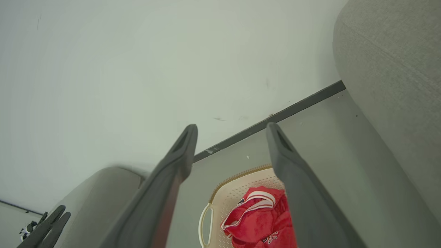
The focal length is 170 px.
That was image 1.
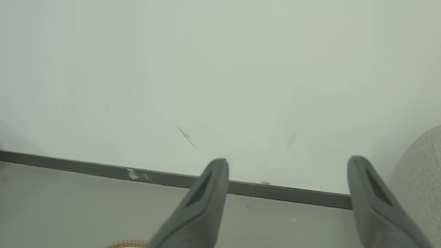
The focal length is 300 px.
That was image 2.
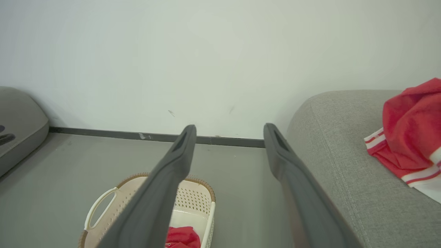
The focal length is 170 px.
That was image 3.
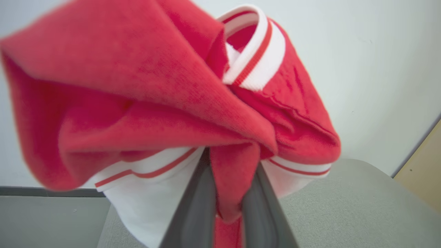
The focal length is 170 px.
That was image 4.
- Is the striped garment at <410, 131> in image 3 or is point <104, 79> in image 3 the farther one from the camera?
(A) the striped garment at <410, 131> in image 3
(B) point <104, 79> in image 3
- (B)
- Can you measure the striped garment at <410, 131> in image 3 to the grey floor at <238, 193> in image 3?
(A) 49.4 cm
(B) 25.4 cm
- (A)
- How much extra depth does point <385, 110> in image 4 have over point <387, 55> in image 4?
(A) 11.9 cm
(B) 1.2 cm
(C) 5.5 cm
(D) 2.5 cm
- (A)
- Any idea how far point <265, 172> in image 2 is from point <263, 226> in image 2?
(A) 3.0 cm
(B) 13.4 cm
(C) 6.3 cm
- (B)
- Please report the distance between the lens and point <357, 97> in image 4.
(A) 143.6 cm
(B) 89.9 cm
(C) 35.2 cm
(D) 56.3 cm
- (D)
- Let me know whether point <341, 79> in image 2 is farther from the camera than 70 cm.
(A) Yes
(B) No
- (B)
